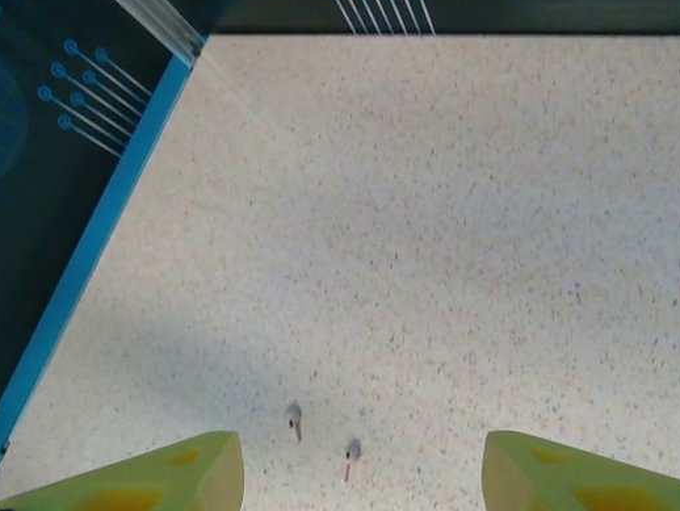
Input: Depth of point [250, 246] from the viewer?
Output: 0.606 metres.
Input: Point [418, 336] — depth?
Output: 0.475 metres.
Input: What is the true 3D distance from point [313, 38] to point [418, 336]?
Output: 0.434 metres.
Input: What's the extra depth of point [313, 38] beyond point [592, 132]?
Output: 0.217 metres.
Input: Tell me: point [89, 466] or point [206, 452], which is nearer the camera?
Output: Point [206, 452].
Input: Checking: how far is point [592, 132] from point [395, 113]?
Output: 0.209 metres.
